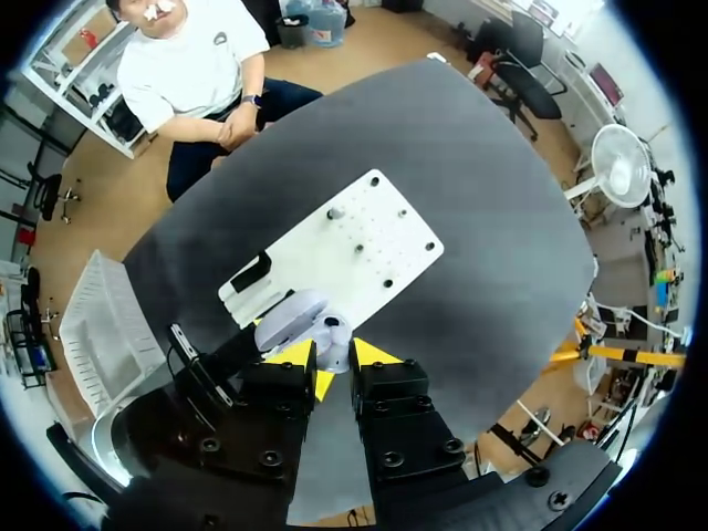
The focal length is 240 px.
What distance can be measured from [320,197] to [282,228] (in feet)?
0.231

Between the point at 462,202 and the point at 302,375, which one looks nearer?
the point at 302,375

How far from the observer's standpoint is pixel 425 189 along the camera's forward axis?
335 millimetres

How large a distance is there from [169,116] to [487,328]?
978 millimetres

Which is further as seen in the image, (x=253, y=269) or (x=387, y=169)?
(x=387, y=169)

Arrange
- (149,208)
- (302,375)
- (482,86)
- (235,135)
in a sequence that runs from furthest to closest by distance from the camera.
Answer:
(482,86) → (149,208) → (235,135) → (302,375)

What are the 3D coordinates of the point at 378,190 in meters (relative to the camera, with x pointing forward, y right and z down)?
(0.327, 0.055, -0.097)

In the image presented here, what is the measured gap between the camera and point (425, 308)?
1.021ft

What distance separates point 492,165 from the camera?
13.58 inches

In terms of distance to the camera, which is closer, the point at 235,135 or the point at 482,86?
the point at 235,135

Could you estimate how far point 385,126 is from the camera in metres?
0.351

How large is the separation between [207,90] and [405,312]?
85.3 cm

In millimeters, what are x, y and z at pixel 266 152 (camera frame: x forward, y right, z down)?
(345, -123, -175)

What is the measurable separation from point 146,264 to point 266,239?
0.829 ft

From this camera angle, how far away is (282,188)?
0.335 meters

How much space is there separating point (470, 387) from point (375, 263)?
262 millimetres

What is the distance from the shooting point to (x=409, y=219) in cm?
32.1

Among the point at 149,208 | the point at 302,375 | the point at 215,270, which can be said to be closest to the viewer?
the point at 302,375

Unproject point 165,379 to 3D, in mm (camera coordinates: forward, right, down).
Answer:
(292, -319, 222)

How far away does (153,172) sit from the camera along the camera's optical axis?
1182 mm

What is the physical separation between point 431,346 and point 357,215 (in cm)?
21.8

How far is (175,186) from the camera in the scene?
63.9 centimetres

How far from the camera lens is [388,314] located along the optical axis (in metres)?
0.310
